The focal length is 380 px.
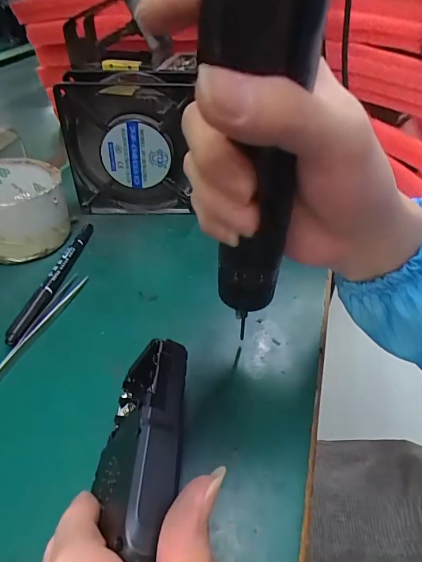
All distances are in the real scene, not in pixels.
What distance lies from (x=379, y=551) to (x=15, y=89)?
0.864 metres

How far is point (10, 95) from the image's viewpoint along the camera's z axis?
0.714 m

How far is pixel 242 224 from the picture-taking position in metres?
0.160

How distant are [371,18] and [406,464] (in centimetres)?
43.7

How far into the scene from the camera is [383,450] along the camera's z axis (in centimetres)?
36.9

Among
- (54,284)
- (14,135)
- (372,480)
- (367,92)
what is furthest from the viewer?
(367,92)

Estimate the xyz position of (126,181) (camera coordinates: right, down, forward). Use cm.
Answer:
(-7.8, -9.2, 35.3)

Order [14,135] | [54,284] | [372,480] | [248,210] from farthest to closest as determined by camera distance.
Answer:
[14,135]
[372,480]
[54,284]
[248,210]

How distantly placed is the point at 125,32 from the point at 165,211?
192mm

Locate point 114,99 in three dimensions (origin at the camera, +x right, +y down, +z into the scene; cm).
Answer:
(-7.8, -14.8, 31.1)

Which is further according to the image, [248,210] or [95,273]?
[95,273]

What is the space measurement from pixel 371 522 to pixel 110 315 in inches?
10.44

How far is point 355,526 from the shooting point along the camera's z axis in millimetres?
305

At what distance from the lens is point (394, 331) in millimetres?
223

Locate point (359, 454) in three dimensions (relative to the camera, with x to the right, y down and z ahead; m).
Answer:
(0.140, 0.164, 0.360)

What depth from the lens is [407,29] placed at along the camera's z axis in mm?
403

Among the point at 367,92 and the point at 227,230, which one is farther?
the point at 367,92

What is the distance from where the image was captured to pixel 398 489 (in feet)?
1.051

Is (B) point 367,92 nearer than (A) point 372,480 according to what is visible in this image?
No

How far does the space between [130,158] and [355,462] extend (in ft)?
1.124

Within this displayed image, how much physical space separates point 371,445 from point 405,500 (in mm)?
65

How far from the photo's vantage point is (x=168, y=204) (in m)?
0.381

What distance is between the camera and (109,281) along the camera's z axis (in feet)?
1.005
